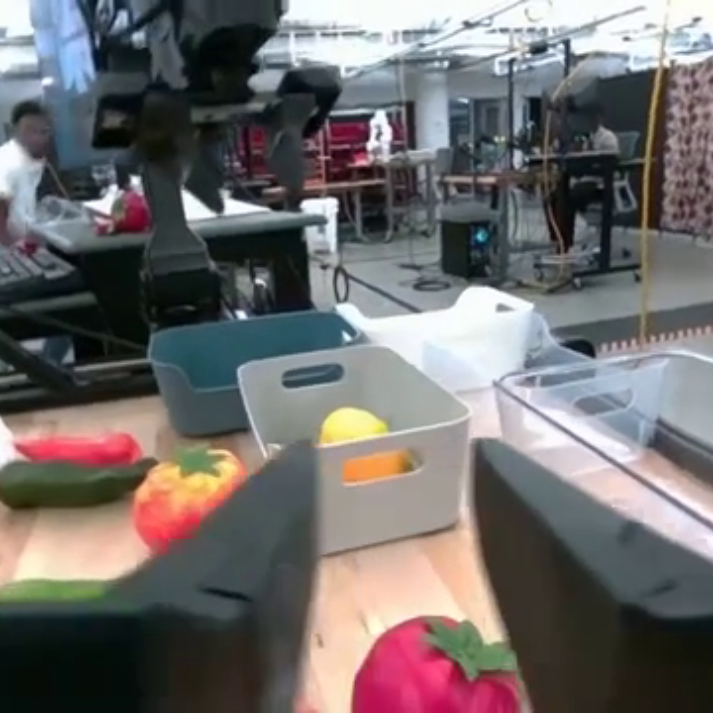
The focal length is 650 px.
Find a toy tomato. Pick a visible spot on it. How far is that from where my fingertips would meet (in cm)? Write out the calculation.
Where the fingertips would meet: at (396, 468), depth ≈ 10.9 cm
Toy tomato: at (193, 482), depth ≈ 40.6 cm
Ahead = object depth − fingertip depth = 40.6 − 10.9 = 29.7 cm
Right of the fingertips ≈ -9.8 cm
Down from the fingertips ≈ 5.9 cm
Total distance = √(ahead² + right² + down²) = √(29.7² + (-9.8)² + 5.9²) = 31.8 cm
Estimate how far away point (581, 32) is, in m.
4.700
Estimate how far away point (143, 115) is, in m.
0.419
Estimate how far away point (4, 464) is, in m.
0.521
